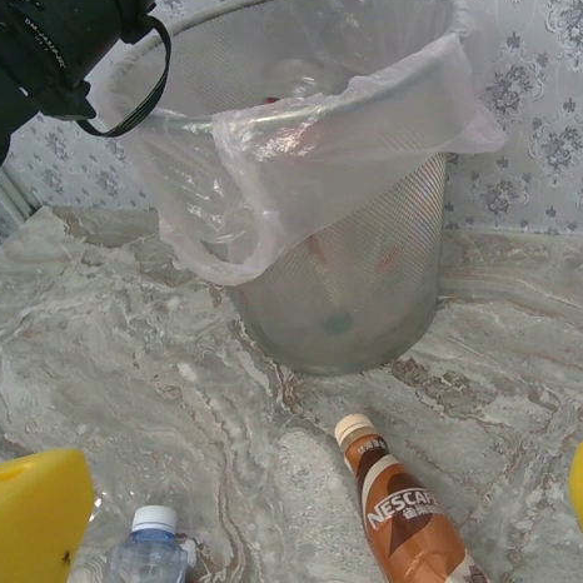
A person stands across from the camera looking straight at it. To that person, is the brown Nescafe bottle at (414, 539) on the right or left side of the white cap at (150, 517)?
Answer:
left
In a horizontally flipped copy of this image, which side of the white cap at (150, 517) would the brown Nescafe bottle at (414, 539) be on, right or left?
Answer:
left
